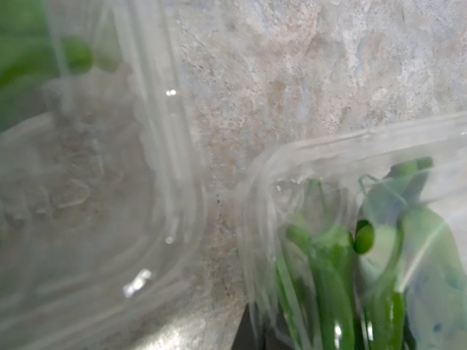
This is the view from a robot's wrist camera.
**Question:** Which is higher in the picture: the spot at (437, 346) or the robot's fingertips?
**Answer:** The robot's fingertips

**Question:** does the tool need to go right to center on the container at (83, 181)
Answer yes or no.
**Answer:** No

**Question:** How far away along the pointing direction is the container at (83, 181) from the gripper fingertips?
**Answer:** Around 0.7 inches

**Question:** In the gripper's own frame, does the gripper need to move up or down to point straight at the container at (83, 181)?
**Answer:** Up

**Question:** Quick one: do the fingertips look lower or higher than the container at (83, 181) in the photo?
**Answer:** Lower

